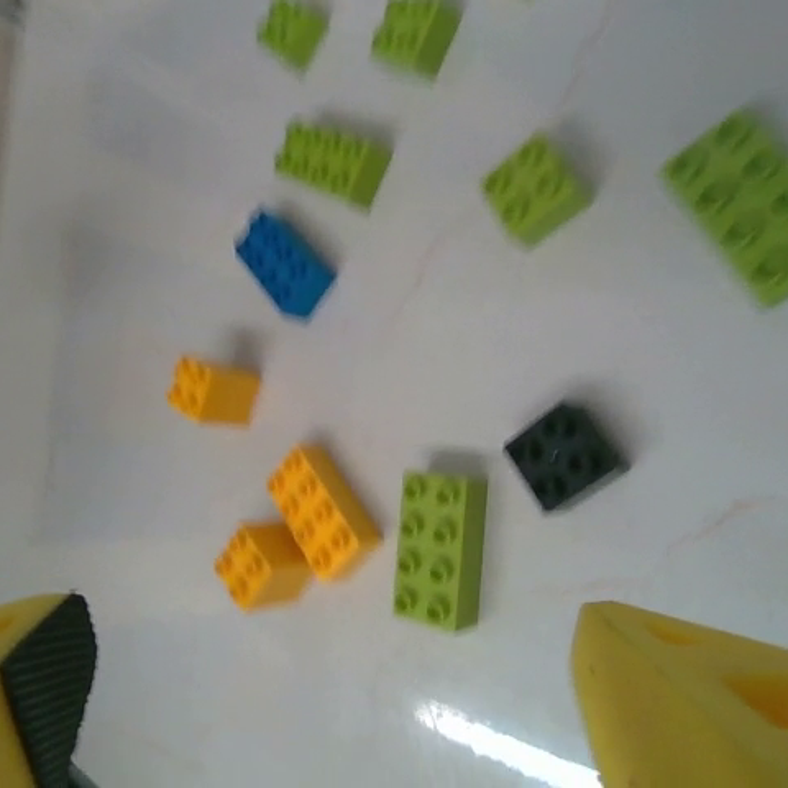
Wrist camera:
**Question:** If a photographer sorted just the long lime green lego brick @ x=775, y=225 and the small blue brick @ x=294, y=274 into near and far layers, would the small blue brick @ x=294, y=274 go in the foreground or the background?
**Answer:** the background

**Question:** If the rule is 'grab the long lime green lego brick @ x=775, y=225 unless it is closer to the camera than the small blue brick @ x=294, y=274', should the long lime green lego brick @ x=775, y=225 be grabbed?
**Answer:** no

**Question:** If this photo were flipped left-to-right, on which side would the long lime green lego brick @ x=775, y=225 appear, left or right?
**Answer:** left

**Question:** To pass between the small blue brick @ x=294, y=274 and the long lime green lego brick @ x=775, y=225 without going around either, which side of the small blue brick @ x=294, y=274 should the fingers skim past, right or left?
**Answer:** right

